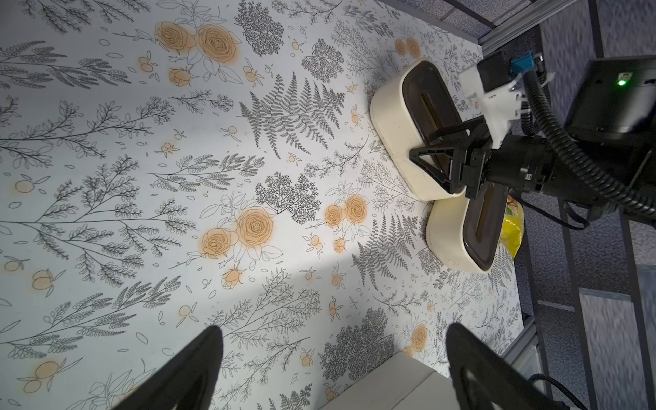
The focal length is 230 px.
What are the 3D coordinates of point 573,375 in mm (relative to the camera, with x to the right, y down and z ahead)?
(620, 411, 588)

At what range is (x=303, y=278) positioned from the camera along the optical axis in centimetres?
28.7

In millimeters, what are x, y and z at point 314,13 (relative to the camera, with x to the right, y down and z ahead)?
(-24, -255, 329)

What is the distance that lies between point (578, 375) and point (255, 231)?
2.833ft

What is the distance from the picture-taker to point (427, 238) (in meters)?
0.408

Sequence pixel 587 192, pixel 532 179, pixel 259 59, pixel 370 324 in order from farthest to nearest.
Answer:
pixel 370 324
pixel 259 59
pixel 532 179
pixel 587 192

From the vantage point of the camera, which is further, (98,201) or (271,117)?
(271,117)

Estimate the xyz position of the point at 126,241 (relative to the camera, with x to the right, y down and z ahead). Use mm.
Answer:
(-180, 31, 202)

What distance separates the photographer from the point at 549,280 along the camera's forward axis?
1.977 feet

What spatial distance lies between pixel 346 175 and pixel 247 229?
0.154m

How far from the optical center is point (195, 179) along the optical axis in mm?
233

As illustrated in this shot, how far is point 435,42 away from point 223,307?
59.1 centimetres

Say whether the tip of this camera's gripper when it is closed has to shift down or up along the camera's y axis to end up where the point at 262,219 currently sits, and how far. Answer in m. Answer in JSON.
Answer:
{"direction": "up", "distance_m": 0.033}

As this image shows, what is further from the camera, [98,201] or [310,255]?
[310,255]

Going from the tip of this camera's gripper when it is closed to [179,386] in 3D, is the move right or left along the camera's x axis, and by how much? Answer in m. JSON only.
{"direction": "left", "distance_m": 0.046}

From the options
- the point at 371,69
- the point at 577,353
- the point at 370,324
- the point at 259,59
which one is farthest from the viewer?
the point at 577,353

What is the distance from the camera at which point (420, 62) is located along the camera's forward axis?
33.2 cm

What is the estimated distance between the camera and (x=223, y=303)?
9.36 inches

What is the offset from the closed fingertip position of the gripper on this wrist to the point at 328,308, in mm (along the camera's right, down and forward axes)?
(-4, 78, 206)

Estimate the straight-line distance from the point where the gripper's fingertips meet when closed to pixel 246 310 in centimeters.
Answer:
18.7

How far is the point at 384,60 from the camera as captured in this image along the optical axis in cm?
40.0

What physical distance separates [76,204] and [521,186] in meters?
0.428

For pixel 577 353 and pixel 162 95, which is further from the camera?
pixel 577 353

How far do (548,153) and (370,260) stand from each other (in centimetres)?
23.8

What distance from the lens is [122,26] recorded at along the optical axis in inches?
8.37

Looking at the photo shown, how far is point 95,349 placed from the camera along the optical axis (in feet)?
0.610

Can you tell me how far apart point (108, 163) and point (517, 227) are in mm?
678
